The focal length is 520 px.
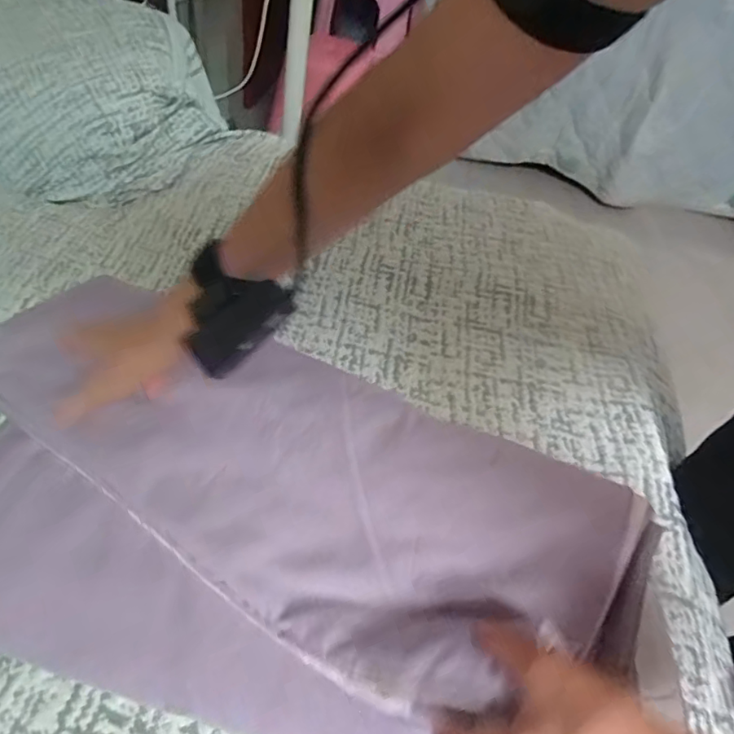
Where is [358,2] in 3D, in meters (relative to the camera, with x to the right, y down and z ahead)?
(-0.036, -1.159, 1.676)

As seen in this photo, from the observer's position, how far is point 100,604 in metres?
0.356

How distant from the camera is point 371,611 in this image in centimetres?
36.7

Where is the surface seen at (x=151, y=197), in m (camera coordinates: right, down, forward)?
(-0.319, -0.249, 0.740)

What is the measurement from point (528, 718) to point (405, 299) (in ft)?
1.535

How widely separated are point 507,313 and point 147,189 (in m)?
0.542

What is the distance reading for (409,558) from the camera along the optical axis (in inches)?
15.51

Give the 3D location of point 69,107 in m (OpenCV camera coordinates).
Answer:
(-0.423, -0.370, 0.703)

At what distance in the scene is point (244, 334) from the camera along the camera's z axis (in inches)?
12.46

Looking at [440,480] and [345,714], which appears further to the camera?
[440,480]

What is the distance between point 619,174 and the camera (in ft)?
5.931

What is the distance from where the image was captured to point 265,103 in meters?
1.941

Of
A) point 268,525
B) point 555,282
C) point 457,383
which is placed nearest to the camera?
point 268,525

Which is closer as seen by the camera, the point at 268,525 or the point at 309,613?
the point at 309,613

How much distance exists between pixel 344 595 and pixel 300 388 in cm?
18.1

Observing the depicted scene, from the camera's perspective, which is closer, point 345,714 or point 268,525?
point 345,714

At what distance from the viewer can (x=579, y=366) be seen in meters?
0.629

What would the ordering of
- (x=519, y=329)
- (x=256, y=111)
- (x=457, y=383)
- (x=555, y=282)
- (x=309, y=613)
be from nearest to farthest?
(x=309, y=613), (x=457, y=383), (x=519, y=329), (x=555, y=282), (x=256, y=111)

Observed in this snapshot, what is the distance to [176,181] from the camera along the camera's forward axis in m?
0.766

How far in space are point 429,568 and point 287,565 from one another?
0.342 ft

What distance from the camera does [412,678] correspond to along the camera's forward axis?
0.313 metres

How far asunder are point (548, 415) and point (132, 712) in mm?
454

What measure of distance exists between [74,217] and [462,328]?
0.545m
